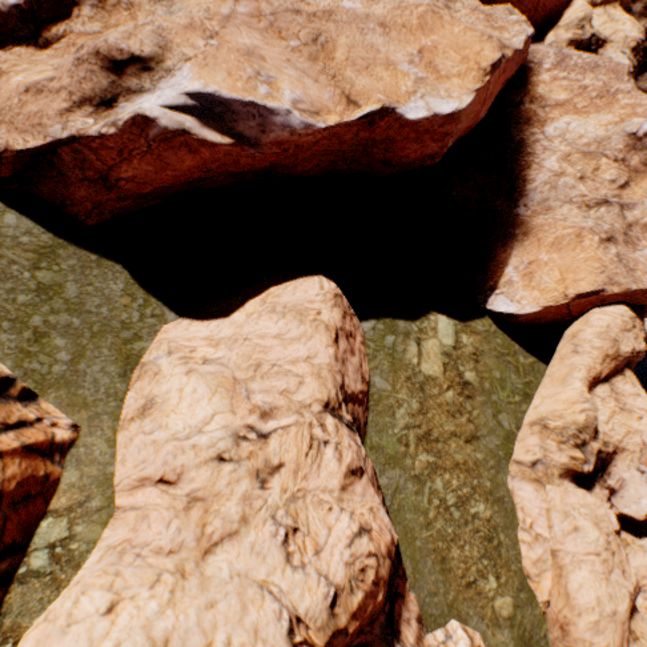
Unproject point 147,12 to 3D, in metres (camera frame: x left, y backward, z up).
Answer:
(8.95, -21.88, 15.91)

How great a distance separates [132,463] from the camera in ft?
47.7

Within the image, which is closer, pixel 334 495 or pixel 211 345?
pixel 334 495

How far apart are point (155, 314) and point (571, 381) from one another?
21555 mm

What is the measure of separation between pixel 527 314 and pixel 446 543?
1483cm

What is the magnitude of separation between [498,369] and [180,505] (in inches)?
757

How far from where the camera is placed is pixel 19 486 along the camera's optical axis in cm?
1261

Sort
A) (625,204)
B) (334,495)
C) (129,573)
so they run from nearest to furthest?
(129,573)
(334,495)
(625,204)

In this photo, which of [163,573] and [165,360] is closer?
[163,573]

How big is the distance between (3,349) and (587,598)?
24765 mm

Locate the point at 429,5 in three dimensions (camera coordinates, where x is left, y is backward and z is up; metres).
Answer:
(-6.79, -26.05, 20.25)

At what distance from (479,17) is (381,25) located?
42.1 feet

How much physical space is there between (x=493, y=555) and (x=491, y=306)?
1420 cm

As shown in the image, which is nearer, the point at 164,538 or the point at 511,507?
the point at 164,538

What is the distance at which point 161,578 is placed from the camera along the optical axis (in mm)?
12549

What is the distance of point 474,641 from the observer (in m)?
16.7

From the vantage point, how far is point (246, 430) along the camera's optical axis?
14631 millimetres

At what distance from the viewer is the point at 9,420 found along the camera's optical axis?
13.6 metres

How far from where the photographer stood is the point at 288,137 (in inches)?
752

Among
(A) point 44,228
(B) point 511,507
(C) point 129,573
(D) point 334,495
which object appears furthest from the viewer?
(B) point 511,507

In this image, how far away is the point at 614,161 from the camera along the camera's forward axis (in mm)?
31607

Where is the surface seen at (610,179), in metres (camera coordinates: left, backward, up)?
(-22.15, -31.03, 11.14)

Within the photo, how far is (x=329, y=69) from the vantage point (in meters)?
22.2
